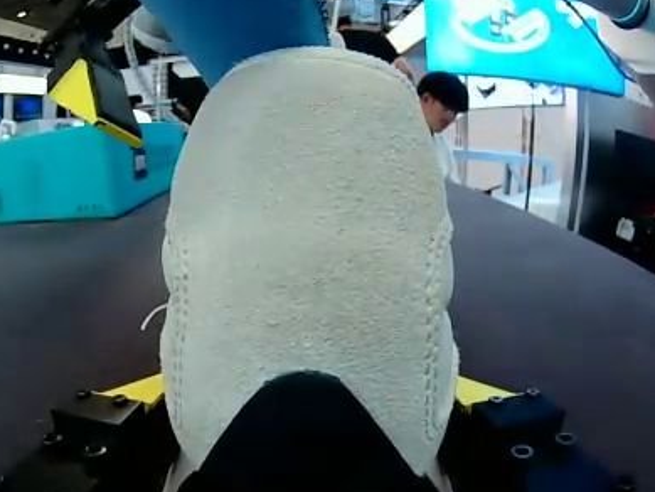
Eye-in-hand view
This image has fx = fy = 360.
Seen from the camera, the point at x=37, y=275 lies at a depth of 24.6 cm.
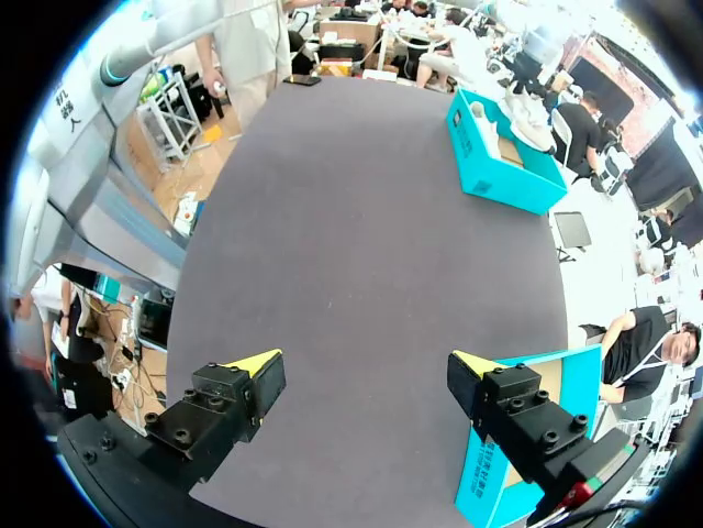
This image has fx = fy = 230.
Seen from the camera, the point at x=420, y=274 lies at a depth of 45.1 cm.
